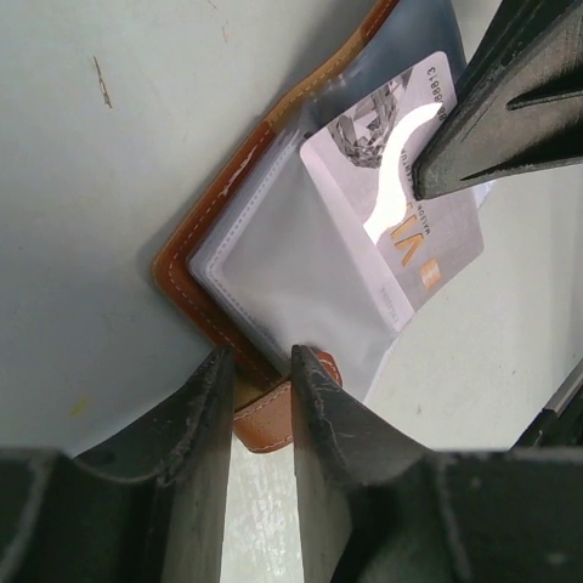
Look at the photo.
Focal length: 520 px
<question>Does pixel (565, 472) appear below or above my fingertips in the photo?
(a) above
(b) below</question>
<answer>(b)</answer>
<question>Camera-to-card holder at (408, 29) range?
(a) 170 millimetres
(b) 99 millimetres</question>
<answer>(a)</answer>
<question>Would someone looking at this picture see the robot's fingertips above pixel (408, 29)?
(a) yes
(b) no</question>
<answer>(b)</answer>
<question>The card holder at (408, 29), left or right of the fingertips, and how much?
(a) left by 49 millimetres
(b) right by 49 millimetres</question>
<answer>(b)</answer>
